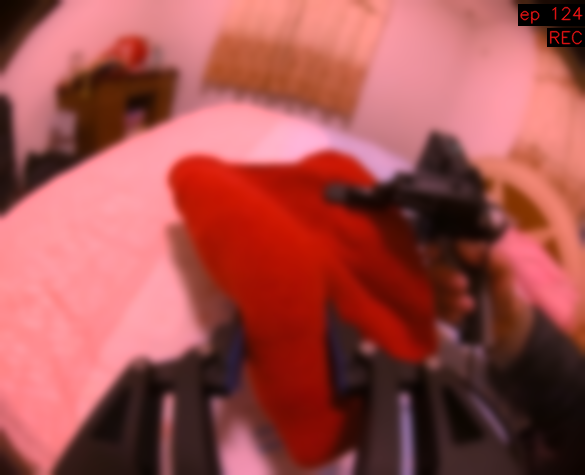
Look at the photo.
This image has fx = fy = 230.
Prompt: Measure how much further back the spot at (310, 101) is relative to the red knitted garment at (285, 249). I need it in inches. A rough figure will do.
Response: The spot at (310, 101) sits 65 inches further back.

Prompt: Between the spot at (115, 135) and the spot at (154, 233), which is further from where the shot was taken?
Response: The spot at (115, 135).

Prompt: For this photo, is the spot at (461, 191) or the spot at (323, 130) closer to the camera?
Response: That's the spot at (461, 191).

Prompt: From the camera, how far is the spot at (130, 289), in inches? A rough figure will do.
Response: Around 6 inches.

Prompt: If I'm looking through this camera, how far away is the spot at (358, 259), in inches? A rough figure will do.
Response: Looks like 6 inches.

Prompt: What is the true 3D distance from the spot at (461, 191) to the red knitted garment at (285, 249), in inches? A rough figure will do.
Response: Approximately 5 inches.

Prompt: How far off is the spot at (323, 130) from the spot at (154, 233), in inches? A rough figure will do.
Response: Around 43 inches, point to point.

